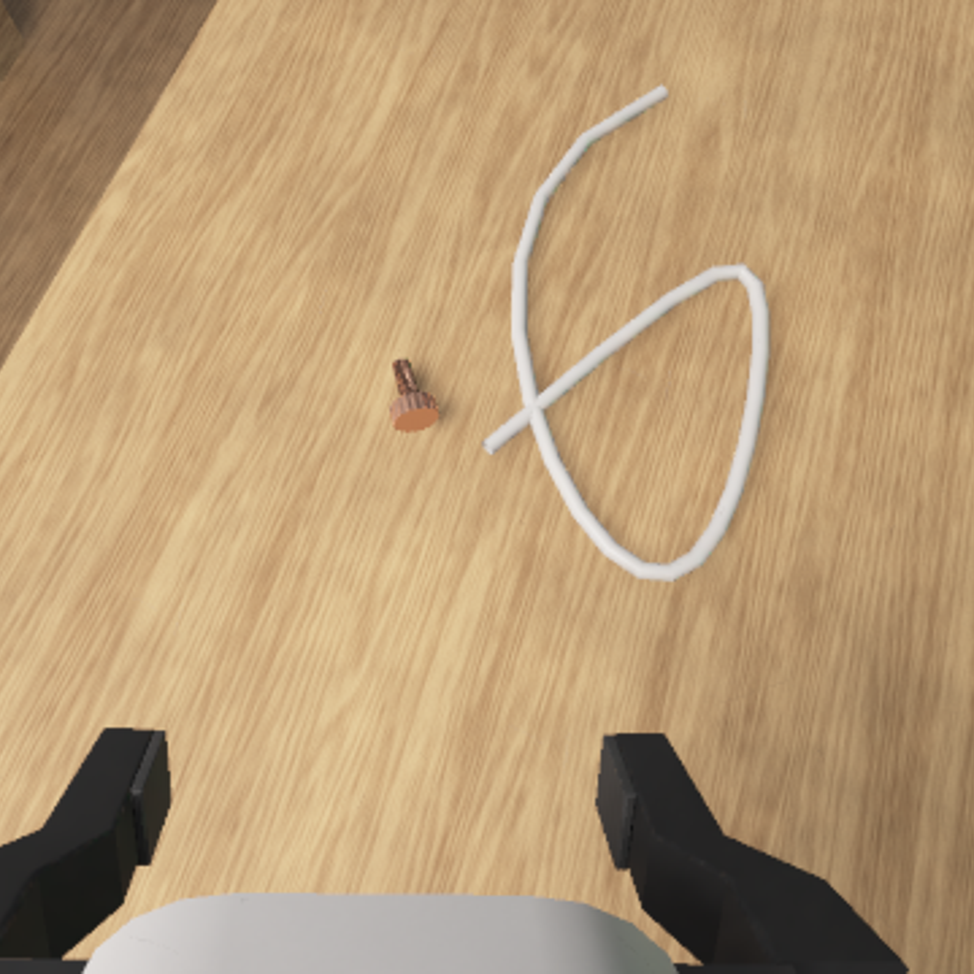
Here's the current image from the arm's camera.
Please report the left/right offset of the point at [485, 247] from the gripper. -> 4.4 centimetres to the right
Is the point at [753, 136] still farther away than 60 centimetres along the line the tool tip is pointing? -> no
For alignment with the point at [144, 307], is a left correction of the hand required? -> yes
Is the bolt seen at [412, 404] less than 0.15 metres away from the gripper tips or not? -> no
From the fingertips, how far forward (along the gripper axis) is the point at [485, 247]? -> 27.7 centimetres
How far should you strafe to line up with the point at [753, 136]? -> 16.7 centimetres to the right
